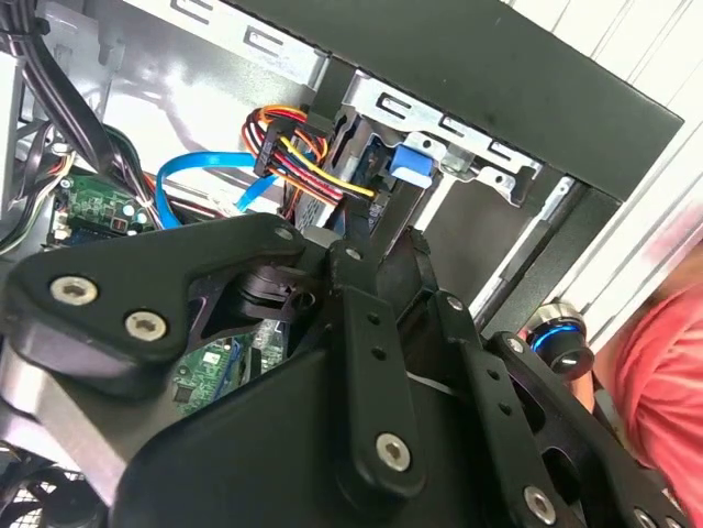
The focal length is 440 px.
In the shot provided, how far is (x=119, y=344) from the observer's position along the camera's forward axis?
0.204 feet

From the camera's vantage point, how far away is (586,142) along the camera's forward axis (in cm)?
16.1

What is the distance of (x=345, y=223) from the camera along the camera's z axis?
0.139 meters

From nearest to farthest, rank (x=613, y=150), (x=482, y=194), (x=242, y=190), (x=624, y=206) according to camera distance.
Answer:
(x=613, y=150) < (x=482, y=194) < (x=242, y=190) < (x=624, y=206)

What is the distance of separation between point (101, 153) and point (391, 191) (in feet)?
0.439

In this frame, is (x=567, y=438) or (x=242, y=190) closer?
(x=567, y=438)

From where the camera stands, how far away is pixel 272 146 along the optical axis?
170mm

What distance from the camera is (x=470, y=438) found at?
7.9 cm

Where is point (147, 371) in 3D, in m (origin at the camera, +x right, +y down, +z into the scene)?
(-0.030, 0.016, 0.064)

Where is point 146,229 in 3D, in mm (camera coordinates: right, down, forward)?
(-148, -24, 317)

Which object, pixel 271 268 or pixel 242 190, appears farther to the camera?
pixel 242 190

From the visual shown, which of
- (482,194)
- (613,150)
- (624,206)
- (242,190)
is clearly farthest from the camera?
(624,206)

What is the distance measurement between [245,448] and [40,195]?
1.026 feet

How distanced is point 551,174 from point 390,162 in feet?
0.208

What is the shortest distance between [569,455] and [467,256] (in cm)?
16.4

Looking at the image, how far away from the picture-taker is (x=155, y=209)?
256 millimetres

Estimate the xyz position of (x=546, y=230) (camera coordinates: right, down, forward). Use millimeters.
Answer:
(83, -13, 184)

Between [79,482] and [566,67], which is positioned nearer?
[566,67]

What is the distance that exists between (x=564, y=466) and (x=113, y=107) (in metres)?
0.323

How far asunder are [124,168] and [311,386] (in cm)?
21.0

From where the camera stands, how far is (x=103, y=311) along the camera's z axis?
0.065 metres

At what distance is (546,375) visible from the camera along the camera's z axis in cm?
10.8

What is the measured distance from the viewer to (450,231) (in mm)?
281
